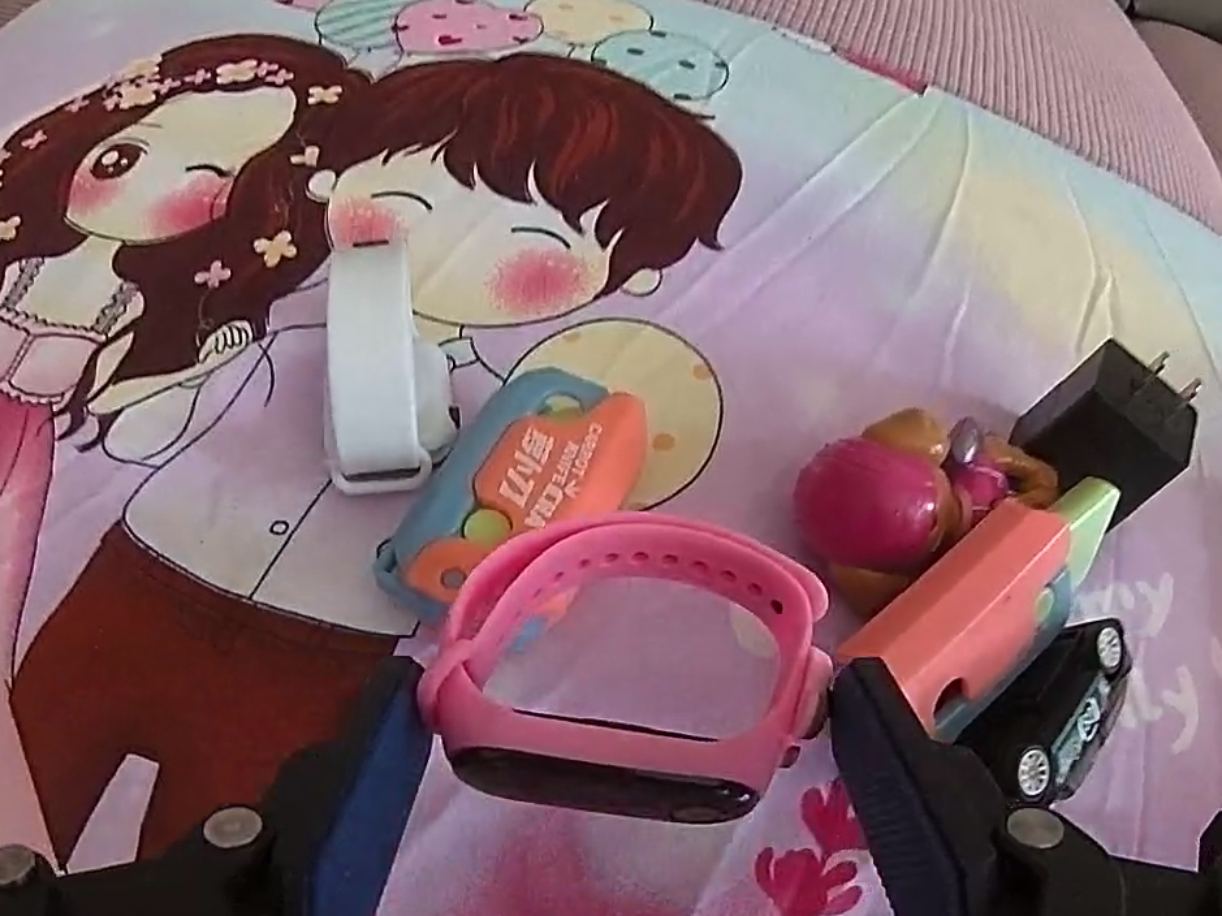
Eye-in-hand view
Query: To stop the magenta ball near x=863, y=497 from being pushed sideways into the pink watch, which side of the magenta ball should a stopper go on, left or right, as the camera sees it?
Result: left
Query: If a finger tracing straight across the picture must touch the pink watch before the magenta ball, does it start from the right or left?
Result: left
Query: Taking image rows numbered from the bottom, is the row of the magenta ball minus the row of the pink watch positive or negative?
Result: positive
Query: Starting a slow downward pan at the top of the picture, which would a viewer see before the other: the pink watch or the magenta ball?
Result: the magenta ball
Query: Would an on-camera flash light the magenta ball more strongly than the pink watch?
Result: no
